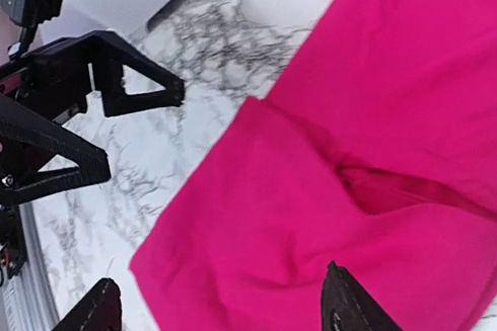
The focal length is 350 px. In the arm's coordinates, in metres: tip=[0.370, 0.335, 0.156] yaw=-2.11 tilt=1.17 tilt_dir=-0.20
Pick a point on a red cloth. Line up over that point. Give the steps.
Red cloth: at (388, 157)
Spot straight below the gripper: (348, 300)
Offset right in the image ≈ 0.042 m
Offset up in the image ≈ 0.081 m
Image right, in the arm's axes = (cos(yaw), sin(yaw)) = (cos(-2.11), sin(-2.11)) = (-0.513, -0.858)
Image up, in the arm's axes = (-sin(yaw), cos(yaw)) = (0.858, -0.513)
Move = offset right * image right + offset up * image up = 0.042 * (-0.513, -0.858) + 0.081 * (0.858, -0.513) = (0.048, -0.078) m
Goal = tip + move = (0.370, 0.335) + (0.048, -0.078) = (0.418, 0.257) m
Distance to move = sqrt(0.048^2 + (-0.078)^2) = 0.092 m
Already lined up (within 0.02 m)? 0.092 >= 0.02, so no
